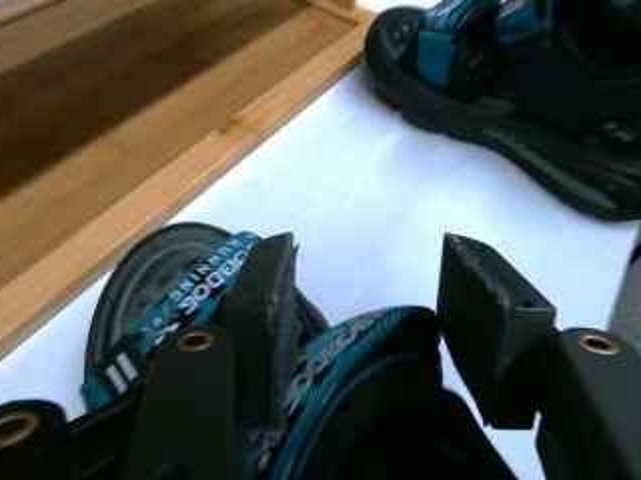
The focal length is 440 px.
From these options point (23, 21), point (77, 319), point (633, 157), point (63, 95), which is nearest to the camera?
point (77, 319)

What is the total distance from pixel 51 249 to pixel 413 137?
19.7 cm

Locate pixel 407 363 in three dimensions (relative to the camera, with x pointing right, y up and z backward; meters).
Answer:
(0.018, -0.026, -0.090)

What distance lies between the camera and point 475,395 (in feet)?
0.271

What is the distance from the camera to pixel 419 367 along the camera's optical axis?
0.298 feet

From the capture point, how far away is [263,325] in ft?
0.236

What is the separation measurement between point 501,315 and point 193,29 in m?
0.305

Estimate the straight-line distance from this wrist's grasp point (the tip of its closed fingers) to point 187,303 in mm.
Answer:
47

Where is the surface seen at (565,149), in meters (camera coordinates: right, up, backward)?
(0.128, 0.048, -0.223)

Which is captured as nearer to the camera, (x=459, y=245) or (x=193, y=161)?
(x=459, y=245)

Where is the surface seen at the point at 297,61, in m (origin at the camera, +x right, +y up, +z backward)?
(-0.015, 0.118, -0.287)

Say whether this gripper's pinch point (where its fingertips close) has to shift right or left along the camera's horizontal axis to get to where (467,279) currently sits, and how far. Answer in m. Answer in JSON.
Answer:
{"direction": "right", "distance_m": 0.018}

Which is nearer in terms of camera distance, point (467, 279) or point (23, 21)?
point (467, 279)

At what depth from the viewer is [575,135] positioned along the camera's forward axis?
222 mm

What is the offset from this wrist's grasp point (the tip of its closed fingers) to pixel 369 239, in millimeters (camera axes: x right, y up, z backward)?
(12, 8, -99)

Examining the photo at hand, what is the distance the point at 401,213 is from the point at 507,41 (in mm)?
101

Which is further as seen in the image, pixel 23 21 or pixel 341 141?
pixel 23 21

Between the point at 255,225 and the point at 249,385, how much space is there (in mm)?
146

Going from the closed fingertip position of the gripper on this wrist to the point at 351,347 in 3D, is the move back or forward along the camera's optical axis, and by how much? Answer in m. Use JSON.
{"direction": "back", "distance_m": 0.030}

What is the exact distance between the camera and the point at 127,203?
0.209 metres

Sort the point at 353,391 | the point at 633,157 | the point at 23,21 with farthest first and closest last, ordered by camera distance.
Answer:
the point at 23,21
the point at 633,157
the point at 353,391

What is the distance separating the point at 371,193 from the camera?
0.230m

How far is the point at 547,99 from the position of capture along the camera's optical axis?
219mm

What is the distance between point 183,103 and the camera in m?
0.257

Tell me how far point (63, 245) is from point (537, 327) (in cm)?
19.4

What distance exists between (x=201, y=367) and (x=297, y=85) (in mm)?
233

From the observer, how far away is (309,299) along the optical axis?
193 mm
